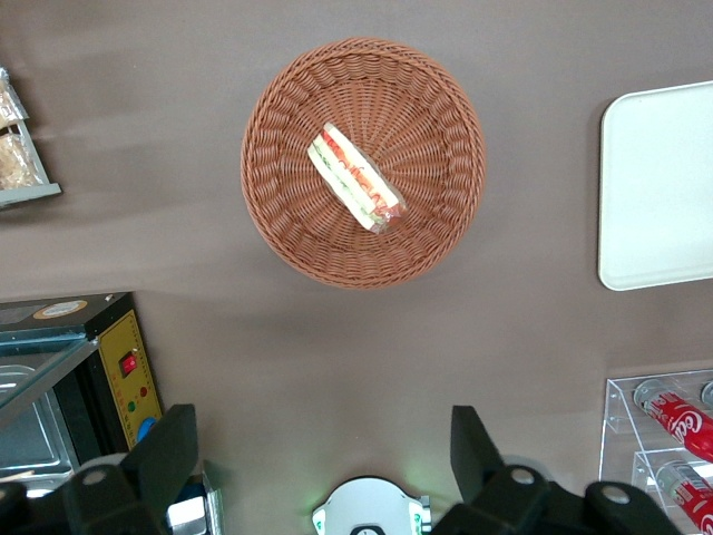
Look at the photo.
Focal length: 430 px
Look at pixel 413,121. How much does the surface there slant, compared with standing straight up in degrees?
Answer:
86
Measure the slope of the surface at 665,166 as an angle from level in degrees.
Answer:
0
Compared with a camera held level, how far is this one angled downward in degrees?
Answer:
73
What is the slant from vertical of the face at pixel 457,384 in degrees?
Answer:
90
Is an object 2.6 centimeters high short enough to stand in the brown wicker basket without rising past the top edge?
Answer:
Yes.
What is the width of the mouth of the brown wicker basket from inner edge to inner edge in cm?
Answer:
27.3
